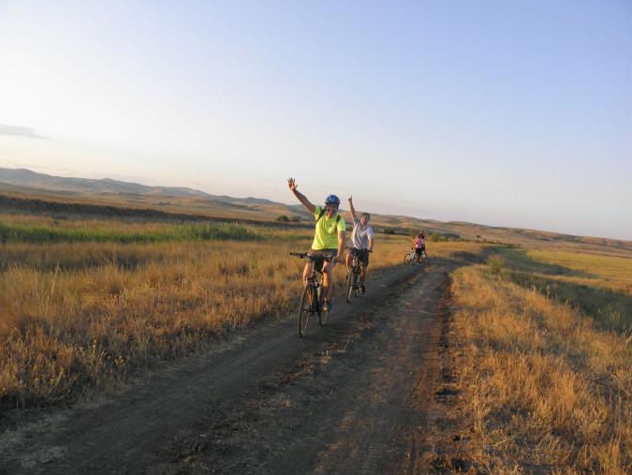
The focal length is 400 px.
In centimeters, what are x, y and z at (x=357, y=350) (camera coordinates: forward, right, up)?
(683, 71, -196)

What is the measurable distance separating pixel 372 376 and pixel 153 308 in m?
4.24

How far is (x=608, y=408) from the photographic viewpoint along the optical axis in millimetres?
4828

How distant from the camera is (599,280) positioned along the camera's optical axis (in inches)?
1296

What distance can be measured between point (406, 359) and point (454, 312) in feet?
16.0

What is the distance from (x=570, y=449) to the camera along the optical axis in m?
3.95

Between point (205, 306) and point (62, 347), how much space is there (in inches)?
117

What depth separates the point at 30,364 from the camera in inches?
179

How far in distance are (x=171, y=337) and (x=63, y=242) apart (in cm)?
1458

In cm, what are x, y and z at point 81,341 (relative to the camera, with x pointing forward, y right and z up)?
(549, -325, -145)

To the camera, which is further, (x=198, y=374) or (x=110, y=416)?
(x=198, y=374)

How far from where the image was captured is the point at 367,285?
1517 cm

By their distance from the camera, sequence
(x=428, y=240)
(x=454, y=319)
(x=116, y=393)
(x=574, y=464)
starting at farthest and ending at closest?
(x=428, y=240) → (x=454, y=319) → (x=116, y=393) → (x=574, y=464)

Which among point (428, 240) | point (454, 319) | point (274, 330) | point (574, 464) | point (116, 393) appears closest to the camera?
point (574, 464)

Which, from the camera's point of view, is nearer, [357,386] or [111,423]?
[111,423]

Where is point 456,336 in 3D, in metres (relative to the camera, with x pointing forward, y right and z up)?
(8.27, 2.94, -2.08)

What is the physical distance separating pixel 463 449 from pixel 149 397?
3.39m

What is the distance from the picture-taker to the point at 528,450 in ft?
12.9

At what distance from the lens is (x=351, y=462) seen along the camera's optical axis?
3494 mm

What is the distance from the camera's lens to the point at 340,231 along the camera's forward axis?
7689 mm

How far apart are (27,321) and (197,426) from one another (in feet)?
12.1

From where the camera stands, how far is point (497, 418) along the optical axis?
456 centimetres
